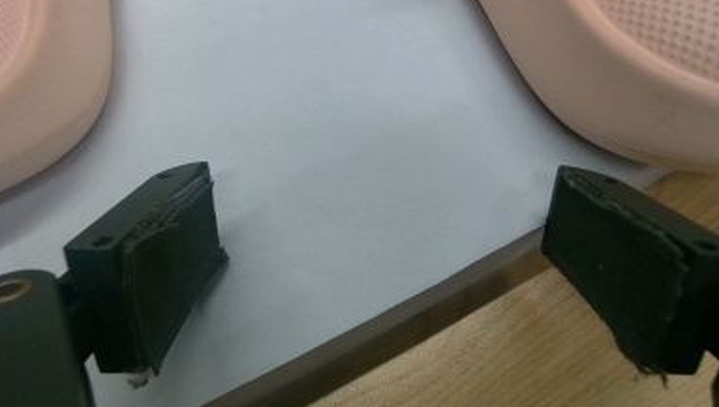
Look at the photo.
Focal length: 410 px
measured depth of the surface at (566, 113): 4.3 in
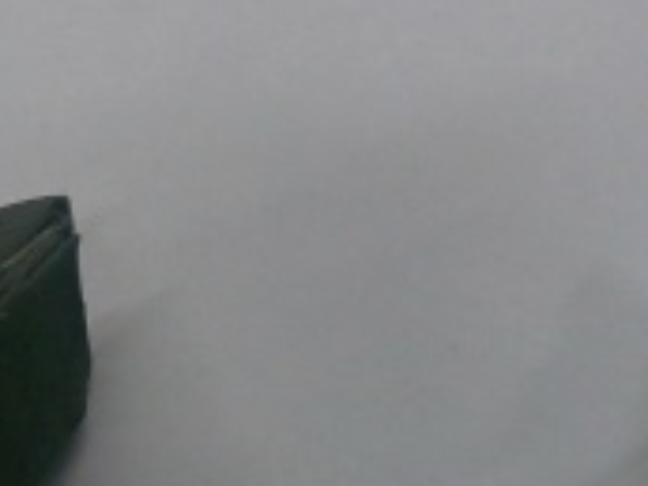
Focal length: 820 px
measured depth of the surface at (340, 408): 4.0 in
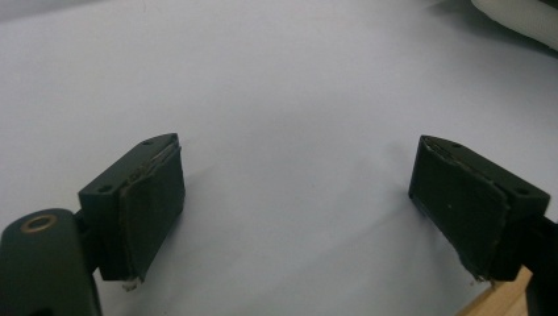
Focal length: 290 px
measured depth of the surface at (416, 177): 3.6 in
